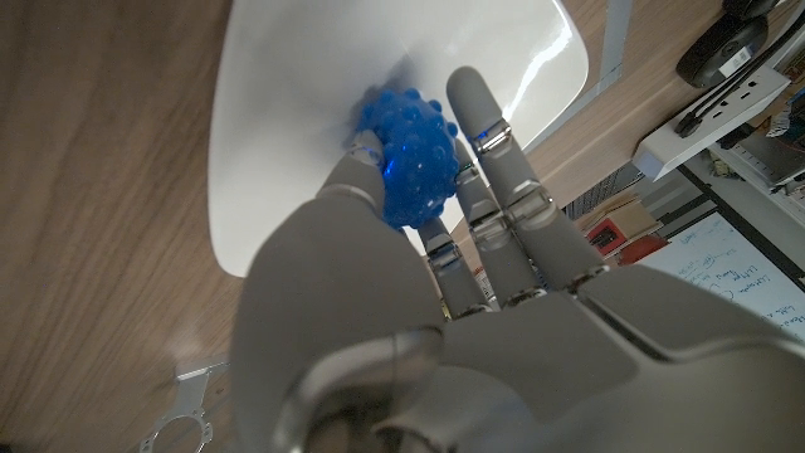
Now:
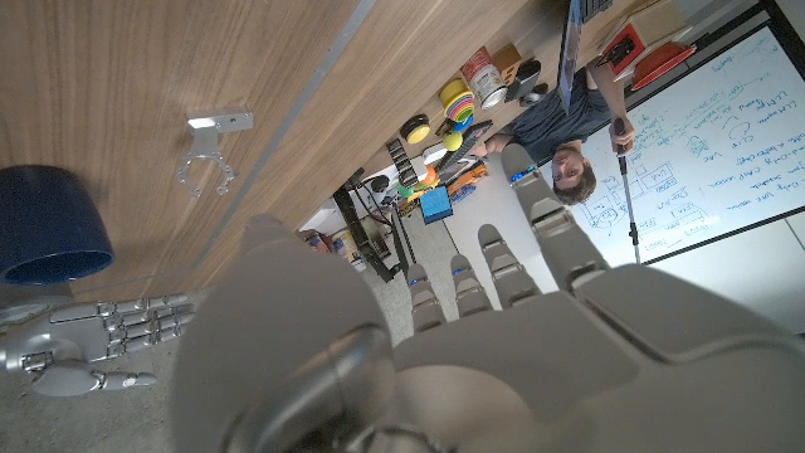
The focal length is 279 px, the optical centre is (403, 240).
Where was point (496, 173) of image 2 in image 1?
hidden
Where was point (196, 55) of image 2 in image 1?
[203, 329]
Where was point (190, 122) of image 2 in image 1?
[177, 378]
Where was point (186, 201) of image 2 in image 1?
[150, 426]
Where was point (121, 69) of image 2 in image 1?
[110, 358]
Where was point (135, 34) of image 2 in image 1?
[137, 333]
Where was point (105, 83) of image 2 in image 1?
[84, 371]
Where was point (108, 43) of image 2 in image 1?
[103, 345]
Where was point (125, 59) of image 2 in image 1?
[118, 350]
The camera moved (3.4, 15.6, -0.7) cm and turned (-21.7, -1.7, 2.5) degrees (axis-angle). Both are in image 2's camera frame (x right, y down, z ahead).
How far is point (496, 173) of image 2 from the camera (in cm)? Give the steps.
Same point in image 1: hidden, so can't triangulate
Depth ≈ 224.1 cm
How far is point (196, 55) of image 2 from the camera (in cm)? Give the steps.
Same point in image 1: (203, 329)
Lens distortion: small, but non-square pixels can throw off triangulation
Depth ≈ 28.9 cm
